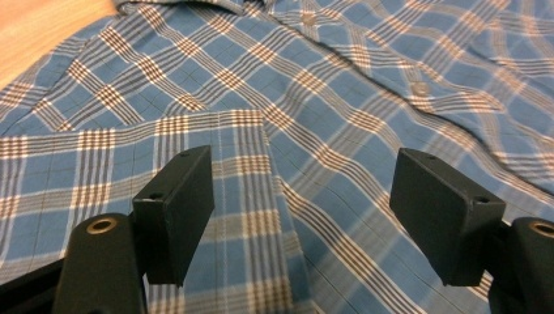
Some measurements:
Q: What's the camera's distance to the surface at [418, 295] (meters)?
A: 0.132 meters
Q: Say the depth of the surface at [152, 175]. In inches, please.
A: 6.4 inches
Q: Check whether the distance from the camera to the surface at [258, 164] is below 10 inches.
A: yes
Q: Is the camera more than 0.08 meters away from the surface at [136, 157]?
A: yes
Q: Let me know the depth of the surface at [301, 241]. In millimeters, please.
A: 145 millimeters
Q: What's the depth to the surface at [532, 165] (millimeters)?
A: 162 millimeters
